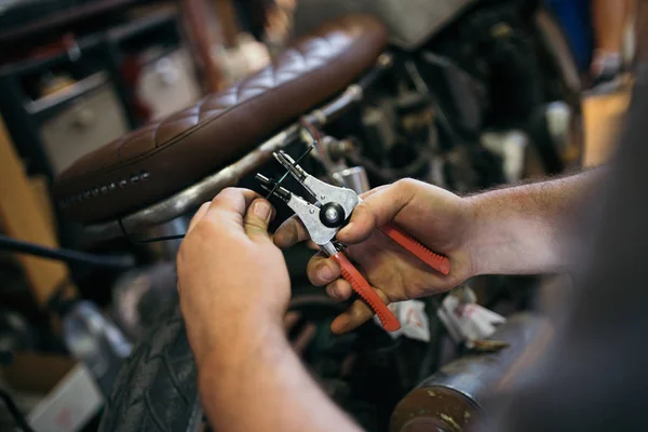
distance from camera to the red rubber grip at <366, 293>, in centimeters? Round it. around 62cm
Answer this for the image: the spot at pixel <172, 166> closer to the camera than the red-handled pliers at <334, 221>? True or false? false
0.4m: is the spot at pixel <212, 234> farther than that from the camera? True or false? true
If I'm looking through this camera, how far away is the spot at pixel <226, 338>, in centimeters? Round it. around 52cm
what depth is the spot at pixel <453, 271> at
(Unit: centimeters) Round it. around 68cm
